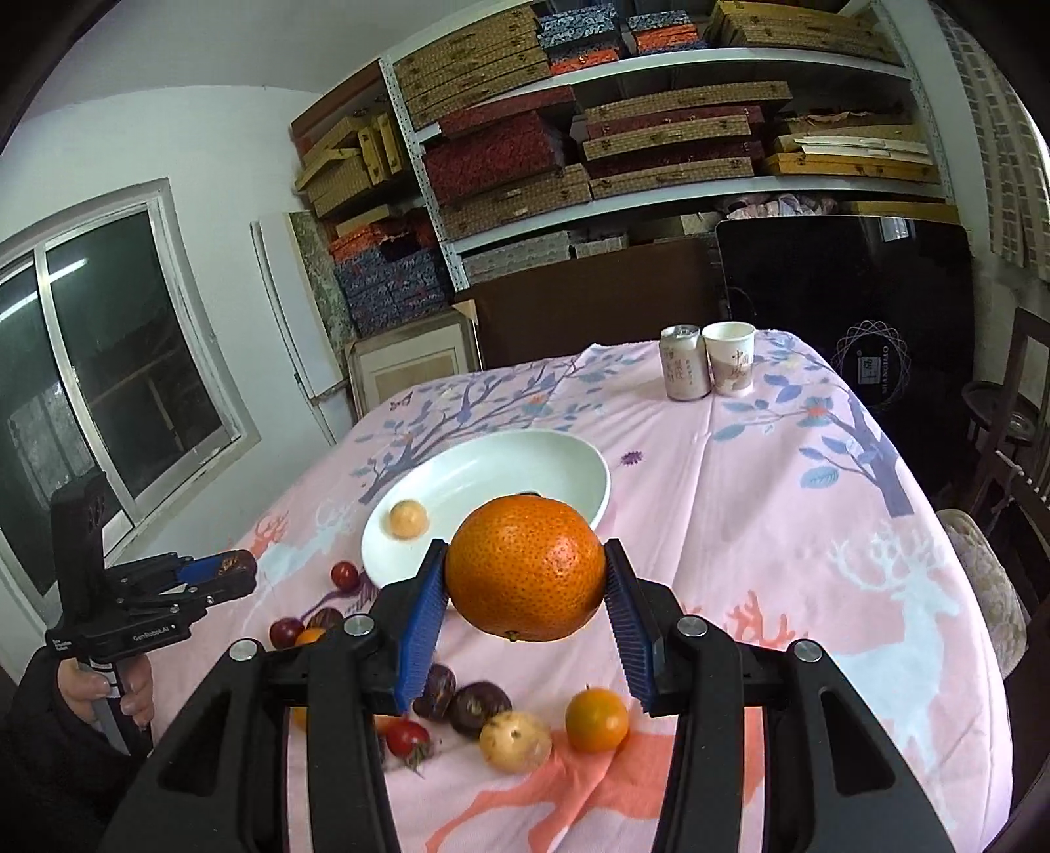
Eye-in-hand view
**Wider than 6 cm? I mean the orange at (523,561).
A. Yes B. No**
B

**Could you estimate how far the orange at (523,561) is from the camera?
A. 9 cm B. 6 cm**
A

